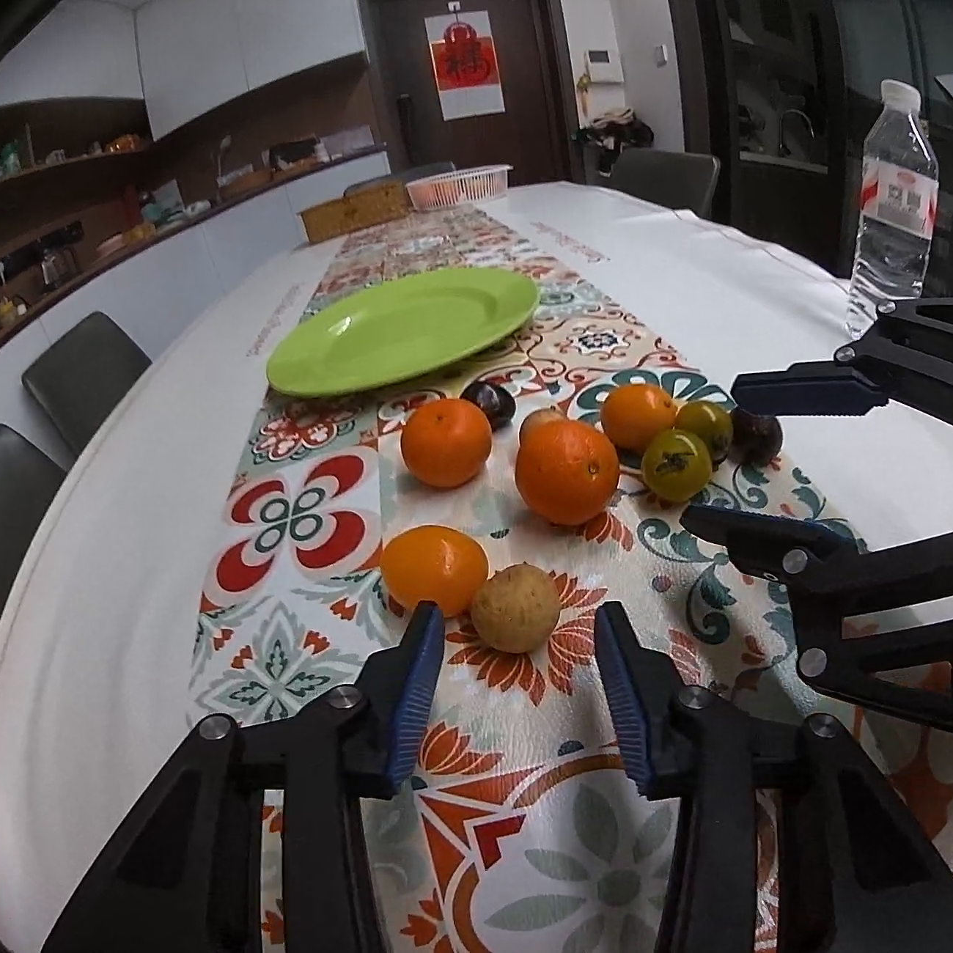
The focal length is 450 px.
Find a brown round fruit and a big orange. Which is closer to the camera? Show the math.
Brown round fruit: pixel (515, 608), depth ~ 13.2 cm
Big orange: pixel (567, 473), depth ~ 15.8 cm
Comparison: 13.2 < 15.8
Answer: brown round fruit
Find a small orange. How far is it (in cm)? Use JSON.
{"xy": [435, 568], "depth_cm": 14.4}
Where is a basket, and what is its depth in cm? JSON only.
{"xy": [457, 185], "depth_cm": 83.7}
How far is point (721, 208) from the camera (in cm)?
159.2
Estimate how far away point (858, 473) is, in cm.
17.7
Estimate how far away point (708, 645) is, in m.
0.135
